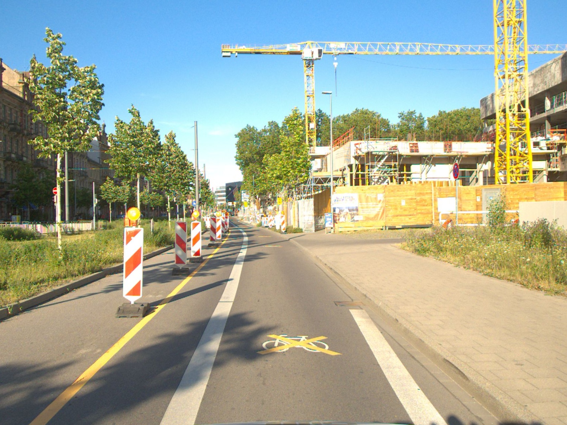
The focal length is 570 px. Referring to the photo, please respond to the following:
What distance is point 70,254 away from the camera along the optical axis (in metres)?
15.4

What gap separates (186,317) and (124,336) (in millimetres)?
1566

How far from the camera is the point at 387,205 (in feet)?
119

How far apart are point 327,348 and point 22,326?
4.26 m

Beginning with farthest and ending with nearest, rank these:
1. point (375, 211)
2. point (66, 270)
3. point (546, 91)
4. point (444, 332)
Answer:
point (546, 91) > point (375, 211) > point (66, 270) > point (444, 332)

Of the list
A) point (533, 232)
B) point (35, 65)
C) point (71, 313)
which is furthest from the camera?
point (35, 65)

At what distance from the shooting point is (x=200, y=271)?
1519 centimetres

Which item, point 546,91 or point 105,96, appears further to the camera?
point 546,91

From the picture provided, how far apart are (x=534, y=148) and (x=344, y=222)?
29.8m

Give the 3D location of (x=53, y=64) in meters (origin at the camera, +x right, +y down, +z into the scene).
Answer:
(-6.05, -3.71, 15.01)

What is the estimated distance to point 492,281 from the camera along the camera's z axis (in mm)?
11195

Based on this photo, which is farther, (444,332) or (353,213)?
(353,213)

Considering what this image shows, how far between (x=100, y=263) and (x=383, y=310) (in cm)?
941

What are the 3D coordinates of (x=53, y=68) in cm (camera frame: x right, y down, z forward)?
(-609, -363, 1513)

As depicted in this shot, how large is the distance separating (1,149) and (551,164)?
209 ft

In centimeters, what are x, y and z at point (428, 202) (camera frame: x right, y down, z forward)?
(920, -63, 3639)

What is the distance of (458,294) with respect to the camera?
9.82 metres

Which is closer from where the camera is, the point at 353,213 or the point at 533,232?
the point at 533,232

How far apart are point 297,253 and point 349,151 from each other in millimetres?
33114

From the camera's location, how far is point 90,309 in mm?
9382

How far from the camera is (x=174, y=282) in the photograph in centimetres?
1293

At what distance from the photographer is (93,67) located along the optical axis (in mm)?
15159

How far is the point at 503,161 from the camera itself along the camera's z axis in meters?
52.1
